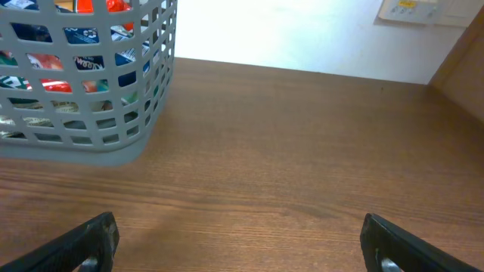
<question>How far is the basket seen at [83, 132] laterally from where the fingertips are? Report lengths in mm. Reply in plain English.</question>
<answer>Something like 165 mm to the left.</answer>
<question>Robot, how far forward along the approach axis is the basket seen at [83, 132] from your fingertips? Report lengths in mm. Reply in plain English.</question>
<answer>160 mm.</answer>
